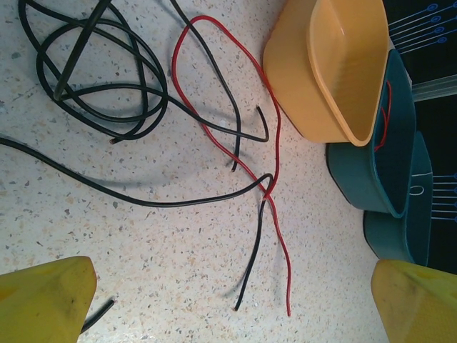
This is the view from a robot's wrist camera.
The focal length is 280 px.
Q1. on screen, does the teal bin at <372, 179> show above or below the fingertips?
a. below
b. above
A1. b

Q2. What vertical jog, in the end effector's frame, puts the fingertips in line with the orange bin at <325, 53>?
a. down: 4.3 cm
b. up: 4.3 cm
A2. b

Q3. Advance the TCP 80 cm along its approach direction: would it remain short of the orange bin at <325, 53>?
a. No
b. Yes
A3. a

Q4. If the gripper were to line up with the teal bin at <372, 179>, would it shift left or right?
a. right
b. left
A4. a

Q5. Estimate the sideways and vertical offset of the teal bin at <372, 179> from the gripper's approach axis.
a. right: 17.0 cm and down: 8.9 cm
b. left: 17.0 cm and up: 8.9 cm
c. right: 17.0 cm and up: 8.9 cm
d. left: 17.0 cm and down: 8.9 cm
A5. a

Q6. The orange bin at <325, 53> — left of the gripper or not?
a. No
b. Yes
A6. a

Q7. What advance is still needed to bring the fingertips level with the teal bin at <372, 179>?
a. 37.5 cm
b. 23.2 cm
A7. b

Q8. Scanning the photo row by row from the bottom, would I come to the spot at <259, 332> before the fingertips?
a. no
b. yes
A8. b

